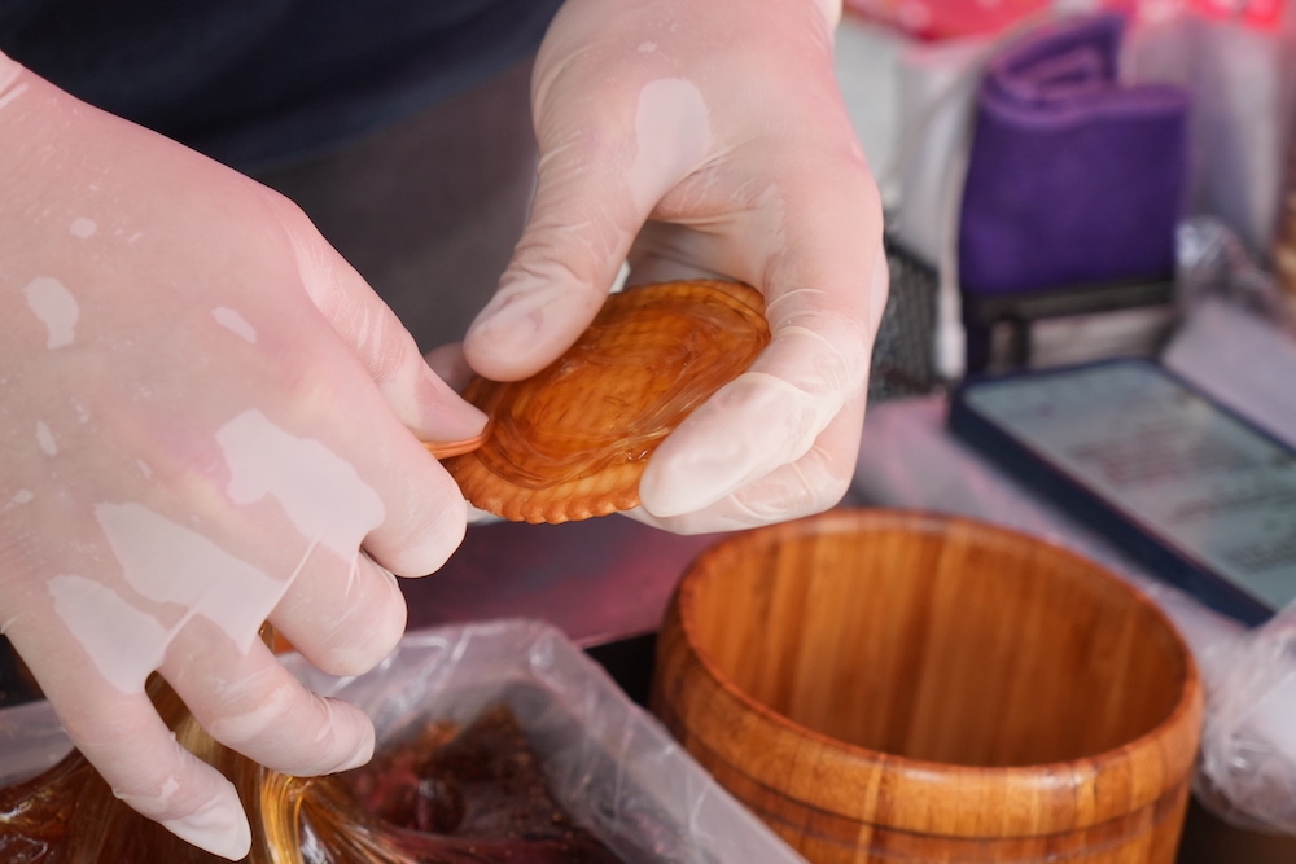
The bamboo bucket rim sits 42.6 centimetres from the camera.
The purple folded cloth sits 73.2 centimetres from the camera.
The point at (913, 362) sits 79.5 centimetres from the camera.
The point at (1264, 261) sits 78.0 centimetres from the camera.
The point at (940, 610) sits 52.9 centimetres from the camera.
